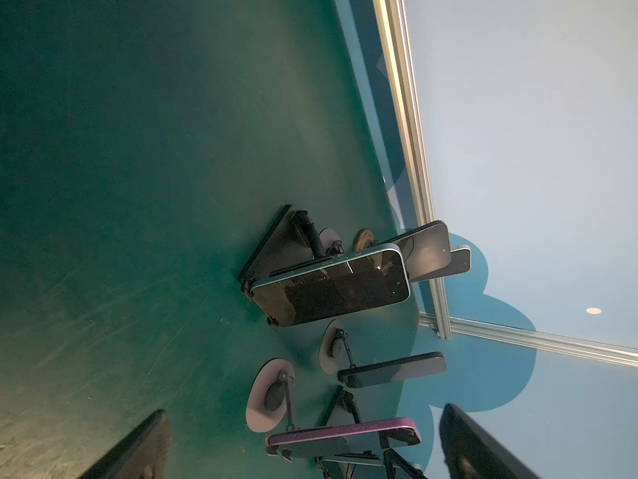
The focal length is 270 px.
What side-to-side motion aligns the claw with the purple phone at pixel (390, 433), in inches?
right: 3.2 in

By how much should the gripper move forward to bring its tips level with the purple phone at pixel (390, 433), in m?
0.092 m

